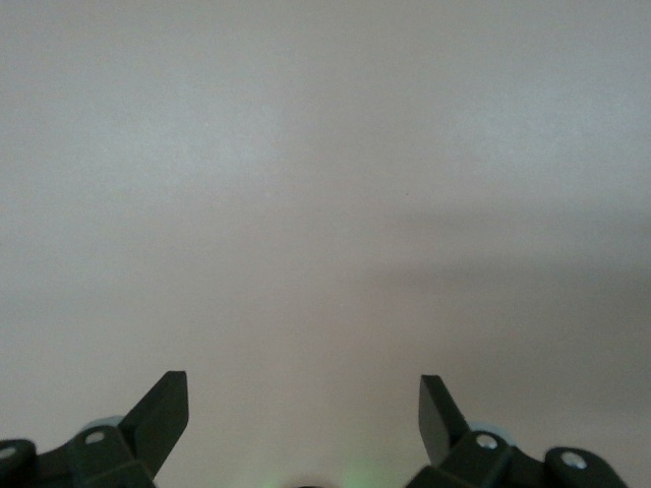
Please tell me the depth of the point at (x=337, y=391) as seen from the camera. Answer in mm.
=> Close to 662 mm.
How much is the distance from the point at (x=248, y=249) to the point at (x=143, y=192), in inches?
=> Best guess: 7.2 in.
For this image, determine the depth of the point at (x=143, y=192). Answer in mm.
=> Approximately 603 mm.
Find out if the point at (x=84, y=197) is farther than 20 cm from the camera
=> Yep.
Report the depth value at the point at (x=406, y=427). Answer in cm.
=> The depth is 67.5 cm.
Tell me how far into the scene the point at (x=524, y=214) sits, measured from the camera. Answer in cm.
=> The point at (x=524, y=214) sits about 61.4 cm away.
